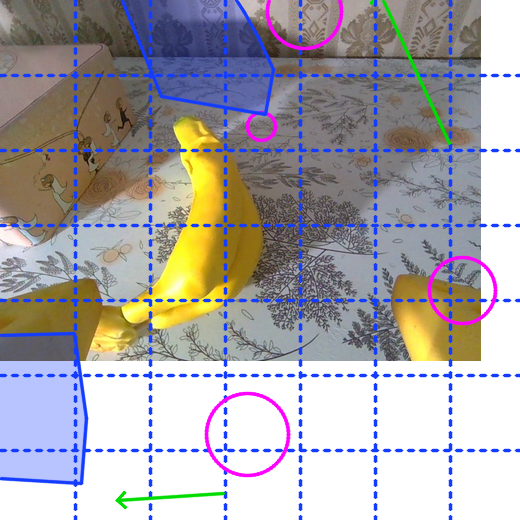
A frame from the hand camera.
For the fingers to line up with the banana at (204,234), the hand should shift 20 millimetres left.
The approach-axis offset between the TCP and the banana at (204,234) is 51 millimetres.
